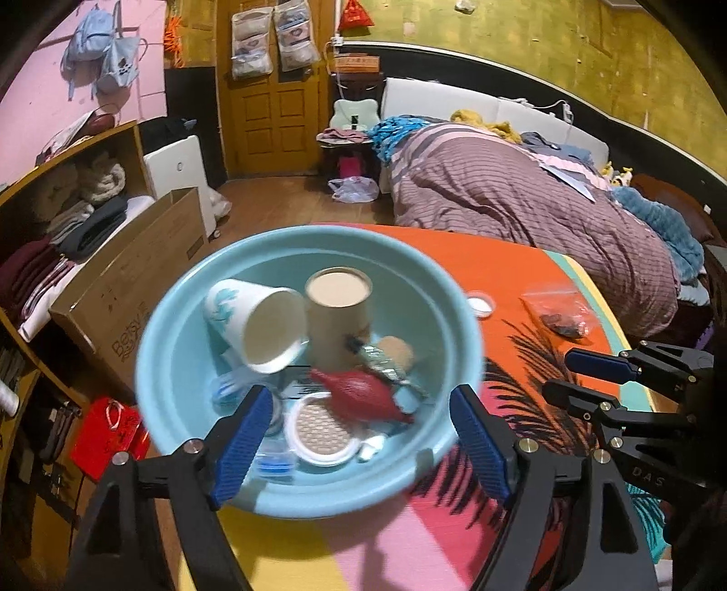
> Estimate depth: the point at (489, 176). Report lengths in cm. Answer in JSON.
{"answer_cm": 65.0}
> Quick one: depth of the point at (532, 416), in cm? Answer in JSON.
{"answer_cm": 24.1}
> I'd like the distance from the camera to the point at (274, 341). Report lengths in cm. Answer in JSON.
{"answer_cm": 23.3}
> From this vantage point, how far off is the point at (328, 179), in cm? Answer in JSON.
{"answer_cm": 199.0}
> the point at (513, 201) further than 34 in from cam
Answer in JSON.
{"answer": false}
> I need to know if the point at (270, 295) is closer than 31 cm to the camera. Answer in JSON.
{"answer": true}
